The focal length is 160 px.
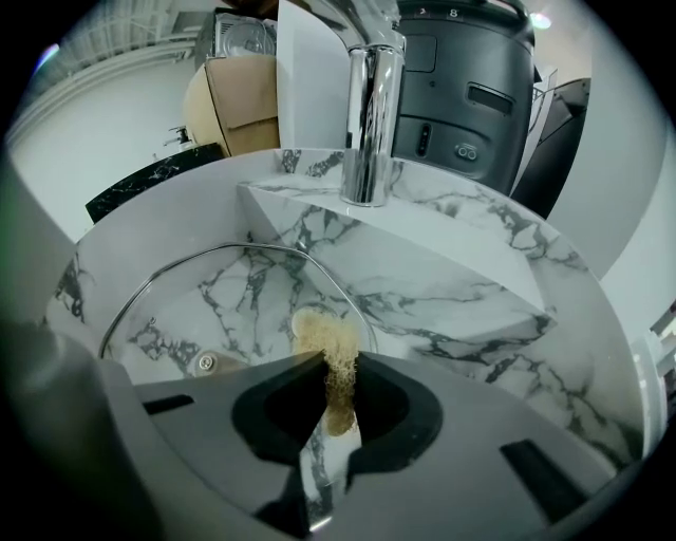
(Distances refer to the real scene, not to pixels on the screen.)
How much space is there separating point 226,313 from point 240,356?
69 mm

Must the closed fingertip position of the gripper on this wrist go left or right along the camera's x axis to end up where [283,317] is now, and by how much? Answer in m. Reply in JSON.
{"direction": "left", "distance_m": 0.066}

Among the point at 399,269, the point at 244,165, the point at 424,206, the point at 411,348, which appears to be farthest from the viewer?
the point at 244,165

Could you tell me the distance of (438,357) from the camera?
0.495ft

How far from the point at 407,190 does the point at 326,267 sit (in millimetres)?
122

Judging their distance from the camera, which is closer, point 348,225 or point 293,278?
point 348,225

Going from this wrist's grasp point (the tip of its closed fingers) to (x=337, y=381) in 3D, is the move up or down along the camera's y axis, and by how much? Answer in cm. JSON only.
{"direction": "down", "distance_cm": 2.0}

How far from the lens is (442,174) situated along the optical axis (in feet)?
0.409

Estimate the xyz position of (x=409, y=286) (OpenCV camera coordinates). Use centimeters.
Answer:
(5.7, 1.2, 12.5)

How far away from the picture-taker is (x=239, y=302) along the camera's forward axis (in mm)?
203

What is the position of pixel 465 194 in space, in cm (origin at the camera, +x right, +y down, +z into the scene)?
(11.9, -7.4, 12.1)

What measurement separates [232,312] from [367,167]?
0.764 ft

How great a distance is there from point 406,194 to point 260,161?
0.758 ft

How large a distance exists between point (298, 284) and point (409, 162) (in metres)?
0.211

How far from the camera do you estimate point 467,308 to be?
0.101 metres

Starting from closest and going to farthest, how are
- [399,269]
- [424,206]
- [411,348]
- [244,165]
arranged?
[399,269] → [424,206] → [411,348] → [244,165]

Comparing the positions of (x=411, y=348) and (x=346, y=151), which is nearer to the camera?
(x=346, y=151)

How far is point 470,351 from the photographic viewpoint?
119mm

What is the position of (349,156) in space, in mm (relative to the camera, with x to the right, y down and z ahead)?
(8, -103, 124)

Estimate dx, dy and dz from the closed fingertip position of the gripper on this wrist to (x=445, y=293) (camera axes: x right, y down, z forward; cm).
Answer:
(8.6, -3.7, 0.1)

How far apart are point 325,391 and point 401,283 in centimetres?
10.0

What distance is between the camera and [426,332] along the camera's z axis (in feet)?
0.467

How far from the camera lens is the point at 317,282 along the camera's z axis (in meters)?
0.216

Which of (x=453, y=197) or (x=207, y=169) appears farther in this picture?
(x=207, y=169)

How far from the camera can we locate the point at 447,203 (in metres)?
0.135

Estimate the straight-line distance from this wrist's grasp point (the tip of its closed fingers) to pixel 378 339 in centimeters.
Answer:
9.4

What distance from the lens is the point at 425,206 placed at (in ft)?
0.490
